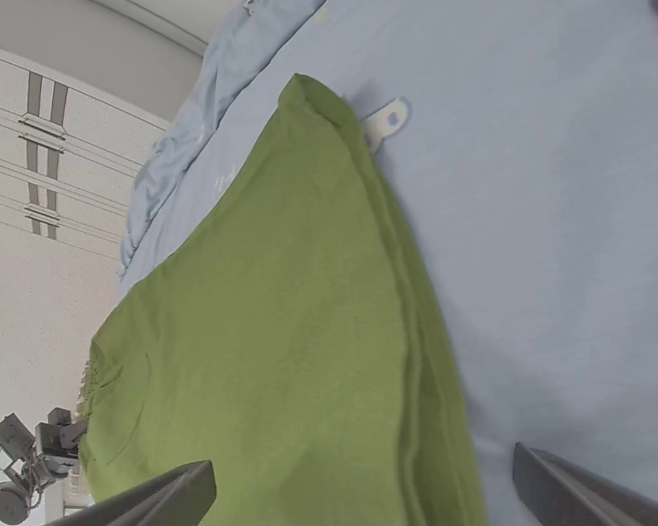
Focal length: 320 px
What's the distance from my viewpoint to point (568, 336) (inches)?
2.6 in

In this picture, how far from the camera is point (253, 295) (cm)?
16.5 cm

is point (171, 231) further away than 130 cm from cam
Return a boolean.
false

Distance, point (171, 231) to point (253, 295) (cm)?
42.0 cm

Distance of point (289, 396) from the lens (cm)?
11.6 cm

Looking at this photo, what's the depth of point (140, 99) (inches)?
44.7 in

